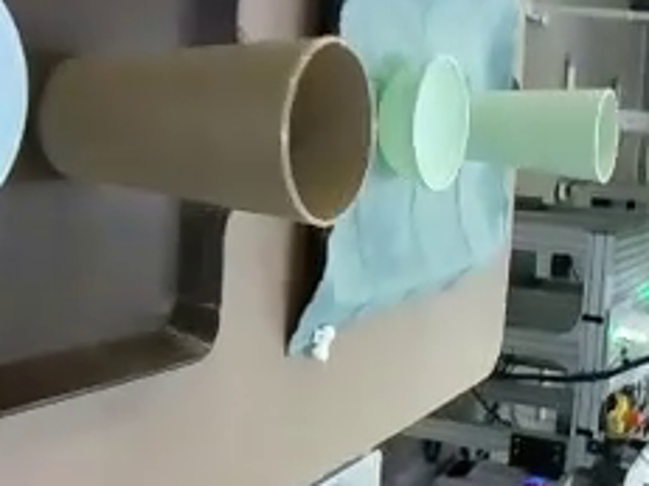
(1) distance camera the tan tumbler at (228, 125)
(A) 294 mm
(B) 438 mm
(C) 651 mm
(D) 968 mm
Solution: B
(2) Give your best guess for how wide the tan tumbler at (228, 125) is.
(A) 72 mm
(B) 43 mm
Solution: A
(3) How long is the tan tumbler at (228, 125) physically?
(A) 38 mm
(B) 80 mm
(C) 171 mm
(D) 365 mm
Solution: C
